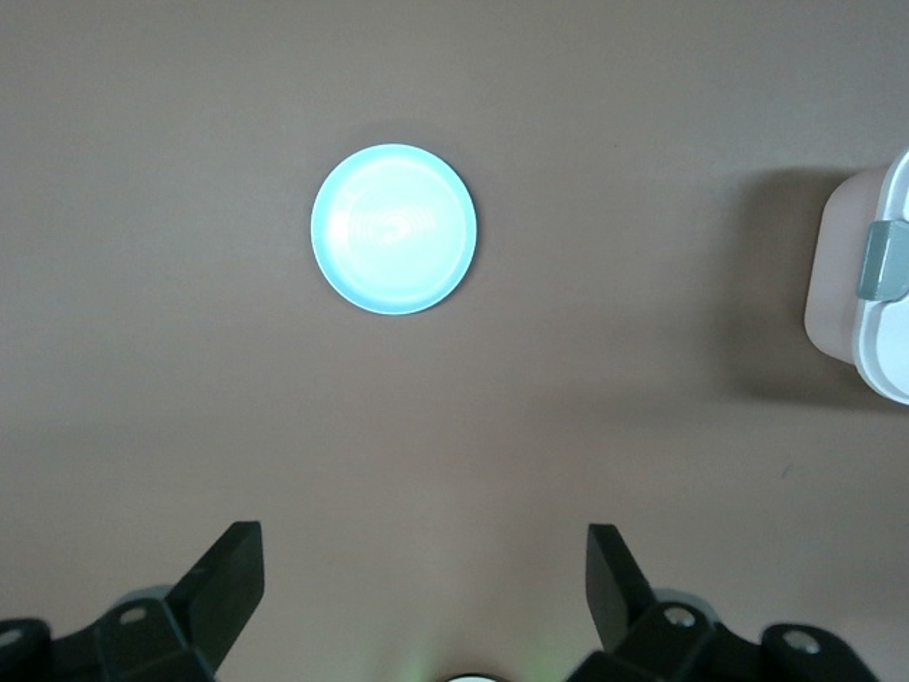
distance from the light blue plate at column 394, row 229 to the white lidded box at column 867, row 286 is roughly 17.8 in
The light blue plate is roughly 7.3 in across.
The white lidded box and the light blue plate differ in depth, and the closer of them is the white lidded box.
